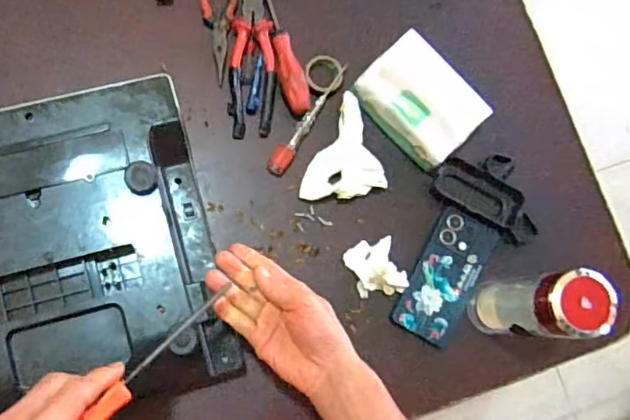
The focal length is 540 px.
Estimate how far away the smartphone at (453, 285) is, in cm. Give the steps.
Edge pixels: (474, 219), (413, 336)
Real span across the line of sight ≈ 16.0 cm
Span in pixels = sqrt((474 - 413)^2 + (336 - 219)^2) = 132 px
Depth = focal length * real span / span in pixels = 540 * 16.0 / 132 = 65.5 cm
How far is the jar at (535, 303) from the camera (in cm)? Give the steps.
Edge pixels: (469, 303), (620, 303)
Real span across the line of sight ≈ 16.2 cm
Span in pixels = 620 - 469 = 151 px
Depth = focal length * real span / span in pixels = 540 * 16.2 / 151 = 57.9 cm
